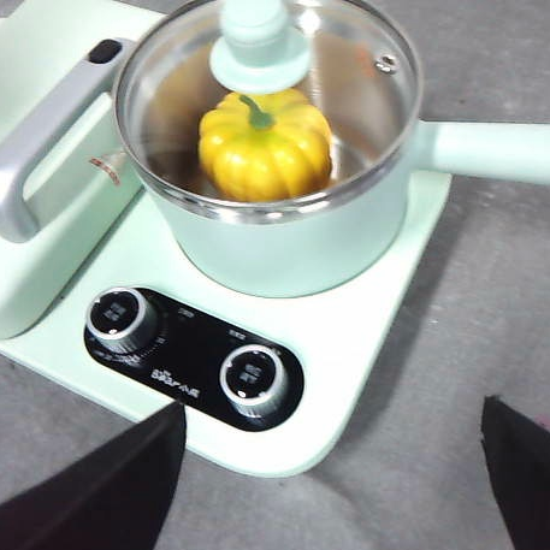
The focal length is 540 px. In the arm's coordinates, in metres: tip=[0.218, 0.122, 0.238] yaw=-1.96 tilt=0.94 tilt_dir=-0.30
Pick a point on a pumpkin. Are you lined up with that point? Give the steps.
Pumpkin: at (266, 145)
Where the gripper would land if lowered straight down: (374, 546)
Error right in the picture: about -0.051 m
Error up in the picture: about 0.196 m
Picture right, in the arm's axes = (cos(yaw), sin(yaw)) = (cos(-1.96), sin(-1.96)) = (-0.379, -0.925)
Picture up, in the arm's axes = (-sin(yaw), cos(yaw)) = (0.925, -0.379)
Move = error right * picture right + error up * picture up = -0.051 * (-0.379, -0.925) + 0.196 * (0.925, -0.379) = (0.201, -0.027) m
Goal = tip + move = (0.218, 0.122) + (0.201, -0.027) = (0.419, 0.095) m
Length of the move = sqrt(0.201^2 + (-0.027)^2) = 0.203 m
Lined up (within 0.02 m)? 0.203 >= 0.02, so no
